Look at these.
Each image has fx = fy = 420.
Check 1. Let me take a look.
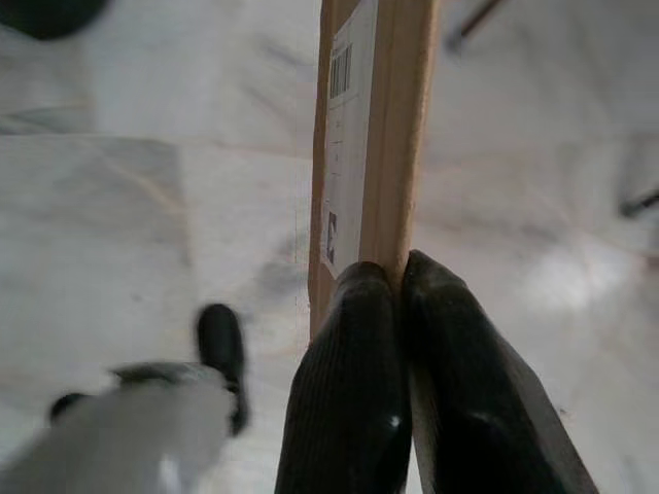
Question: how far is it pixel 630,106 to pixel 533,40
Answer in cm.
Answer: 24.8

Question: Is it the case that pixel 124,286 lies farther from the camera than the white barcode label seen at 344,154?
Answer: Yes

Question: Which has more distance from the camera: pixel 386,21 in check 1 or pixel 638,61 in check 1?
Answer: pixel 638,61 in check 1

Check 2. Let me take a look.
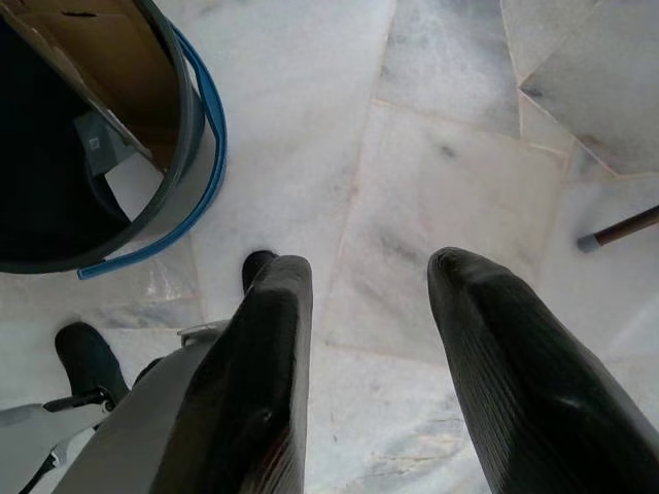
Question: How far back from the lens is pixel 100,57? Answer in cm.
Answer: 41.1

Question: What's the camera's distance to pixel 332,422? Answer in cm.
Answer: 66.2

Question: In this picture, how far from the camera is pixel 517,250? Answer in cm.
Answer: 67.0

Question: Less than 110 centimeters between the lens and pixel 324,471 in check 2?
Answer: Yes

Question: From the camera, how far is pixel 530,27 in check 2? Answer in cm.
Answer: 64.8

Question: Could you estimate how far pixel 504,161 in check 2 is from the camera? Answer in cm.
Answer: 65.8

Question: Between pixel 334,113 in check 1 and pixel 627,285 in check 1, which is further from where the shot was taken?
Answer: pixel 627,285 in check 1

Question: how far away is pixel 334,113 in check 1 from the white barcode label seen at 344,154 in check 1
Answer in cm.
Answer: 2.6

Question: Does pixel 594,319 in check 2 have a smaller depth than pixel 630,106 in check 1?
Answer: Yes

